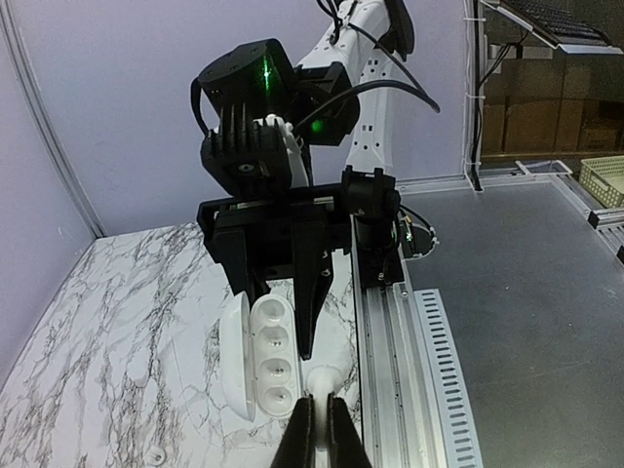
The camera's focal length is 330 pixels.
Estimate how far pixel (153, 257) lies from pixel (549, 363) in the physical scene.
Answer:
74.8 cm
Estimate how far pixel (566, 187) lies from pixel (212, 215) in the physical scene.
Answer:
76.8 cm
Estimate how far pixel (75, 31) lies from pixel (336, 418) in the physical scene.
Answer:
87.4 cm
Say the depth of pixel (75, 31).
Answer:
50.3 cm
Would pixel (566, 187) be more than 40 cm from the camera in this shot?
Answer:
Yep
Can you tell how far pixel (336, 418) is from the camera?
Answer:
7.7 cm
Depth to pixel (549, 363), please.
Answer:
33.4 cm
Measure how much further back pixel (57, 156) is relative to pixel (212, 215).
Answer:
45.8 cm
